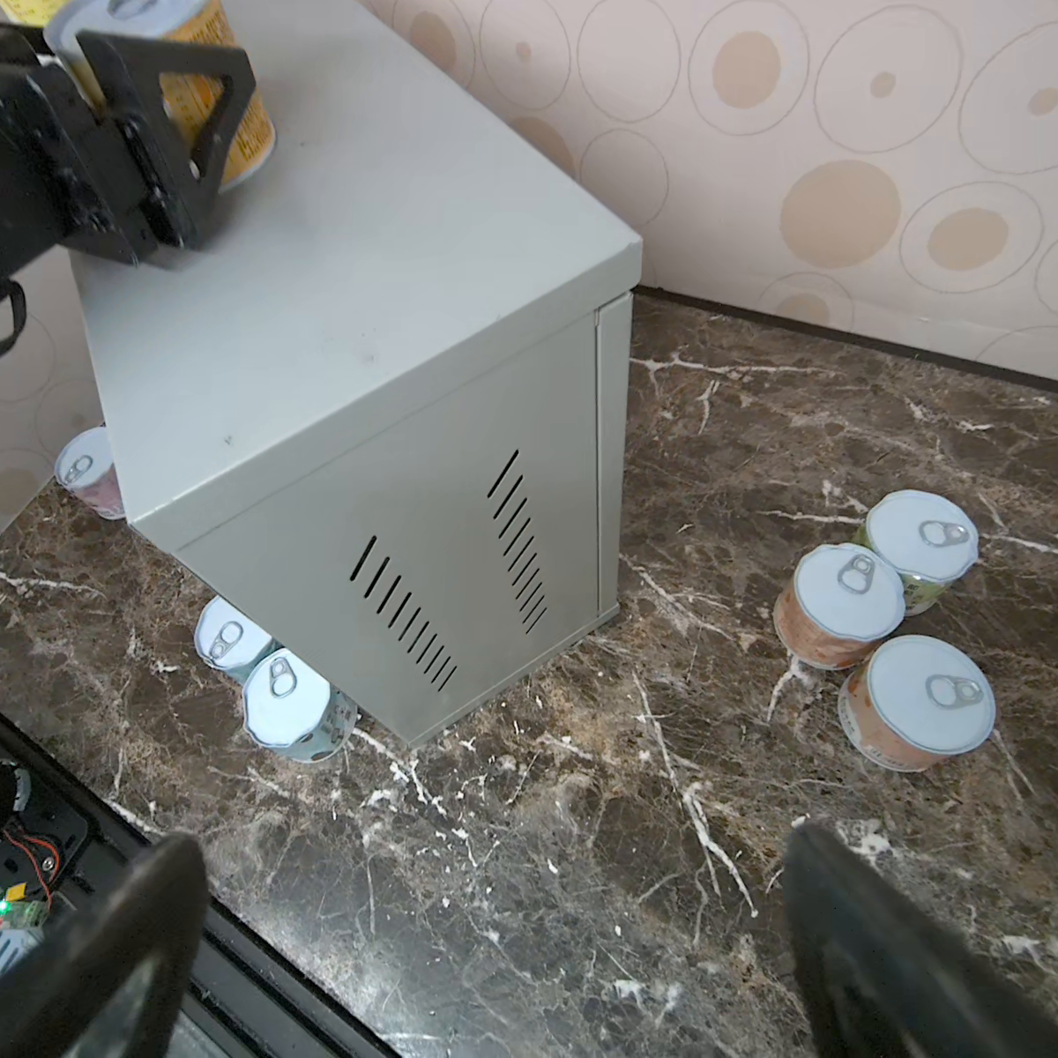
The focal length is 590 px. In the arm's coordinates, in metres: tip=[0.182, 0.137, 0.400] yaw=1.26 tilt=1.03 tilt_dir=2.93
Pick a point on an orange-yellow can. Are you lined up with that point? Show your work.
Orange-yellow can: pixel (256, 134)
Going straight down, the gripper lands at: (579, 901)
Gap right in the picture ≈ -0.118 m
Gap up in the picture ≈ 0.299 m
Picture right, in the arm's axes = (cos(yaw), sin(yaw)) = (cos(1.26), sin(1.26)) = (0.306, 0.952)
Picture up, in the arm's axes = (-sin(yaw), cos(yaw)) = (-0.952, 0.306)
Move = gap right * picture right + gap up * picture up = -0.118 * (0.306, 0.952) + 0.299 * (-0.952, 0.306) = (-0.321, -0.021) m
Target = tip + move = (0.182, 0.137) + (-0.321, -0.021) = (-0.139, 0.116) m
Distance to move = sqrt((-0.321)^2 + (-0.021)^2) = 0.322 m
Lined up (within 0.02 m)? 0.322 >= 0.02, so no
